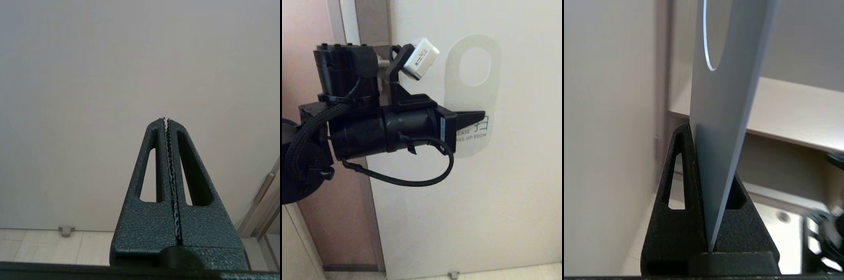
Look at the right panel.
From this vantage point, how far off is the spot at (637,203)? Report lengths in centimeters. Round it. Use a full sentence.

The depth of the spot at (637,203) is 96 cm.

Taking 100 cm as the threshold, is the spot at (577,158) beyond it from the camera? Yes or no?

No.

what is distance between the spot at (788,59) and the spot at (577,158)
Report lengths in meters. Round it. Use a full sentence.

As the crow flies, the spot at (788,59) to the spot at (577,158) is 1.13 m.

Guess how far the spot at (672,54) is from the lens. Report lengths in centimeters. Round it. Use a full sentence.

From the lens, the spot at (672,54) is about 88 cm away.

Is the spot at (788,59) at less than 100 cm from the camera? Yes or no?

No.

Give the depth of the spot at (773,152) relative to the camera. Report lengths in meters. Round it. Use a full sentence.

The spot at (773,152) is at a depth of 1.44 m.

